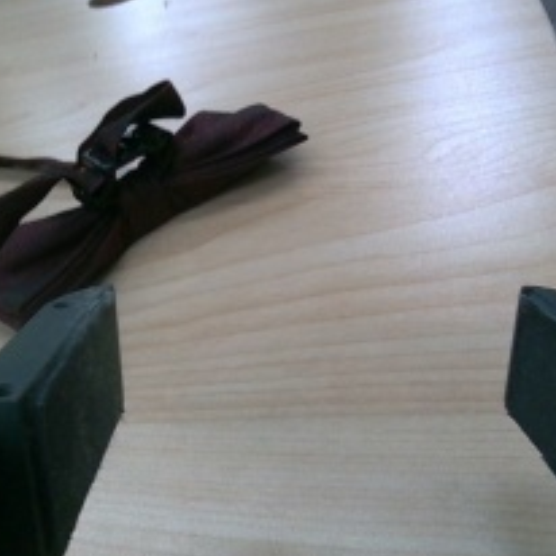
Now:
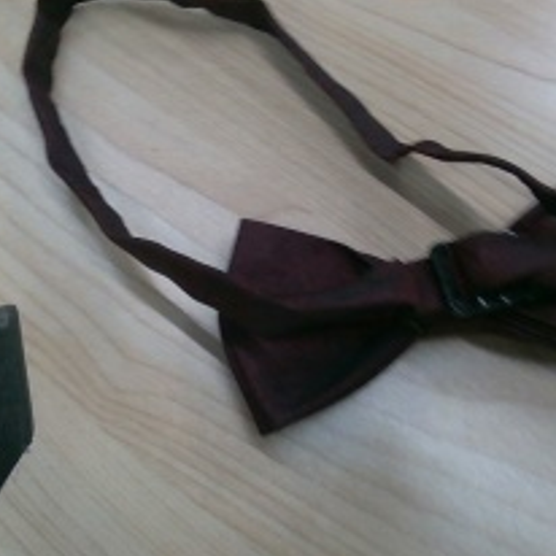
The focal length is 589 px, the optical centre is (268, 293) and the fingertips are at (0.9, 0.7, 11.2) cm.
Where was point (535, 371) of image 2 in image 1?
[234, 209]
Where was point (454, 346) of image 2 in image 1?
[169, 228]
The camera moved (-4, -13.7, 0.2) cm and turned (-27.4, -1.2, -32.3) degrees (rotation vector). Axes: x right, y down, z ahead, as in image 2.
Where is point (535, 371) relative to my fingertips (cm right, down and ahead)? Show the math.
Match in image 1: (234, 209)
Lens distortion: small
With the camera's turn undone = (234, 209) rotated by (27.4, 1.2, 32.3) degrees = (391, -113)
Shift in y = -113 - 371 = -484 px
Pixels from centre = -113 - 293 = -406 px
Depth = (focal length × move down - pixels from centre × move ahead) / shift = (589 × (-13.7) - (-406) × 0.2) / (-484) = (-8069.3 - (-81.2)) / (-484) = -7988.1 / (-484) = 16.5 cm
Right of the camera = (x - centre x) × depth / focal length = (535 - 268) × 16.5 / 589 = 7.5 cm
Down from the camera = (y - centre y) × depth / focal length = (371 - 293) × 16.5 / 589 = 2.2 cm
Offset = (right, down, depth) - fingertips = (7.5, 2.2, 16.5) - (0.9, 0.7, 11.2) = (6.6, 1.5, 5.3) cm
Would the fingertips close on that exact spot? no
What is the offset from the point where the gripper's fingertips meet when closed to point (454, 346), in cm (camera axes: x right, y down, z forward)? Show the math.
Match in image 1: (169, 228)
Lens distortion: small
With the camera's turn undone = (169, 228) rotated by (27.4, 1.2, 32.3) degrees = (312, -135)
Shift in y = -135 - 346 = -481 px
Pixels from centre = -135 - 293 = -428 px
Depth = (focal length × move down - pixels from centre × move ahead) / shift = (589 × (-13.7) - (-428) × 0.2) / (-481) = (-8069.3 - (-85.6)) / (-481) = -7983.7 / (-481) = 16.6 cm
Right of the camera = (x - centre x) × depth / focal length = (454 - 268) × 16.6 / 589 = 5.2 cm
Down from the camera = (y - centre y) × depth / focal length = (346 - 293) × 16.6 / 589 = 1.5 cm
Offset = (right, down, depth) - fingertips = (5.2, 1.5, 16.6) - (0.9, 0.7, 11.2) = (4.3, 0.8, 5.4) cm
Would the fingertips close on that exact spot? no
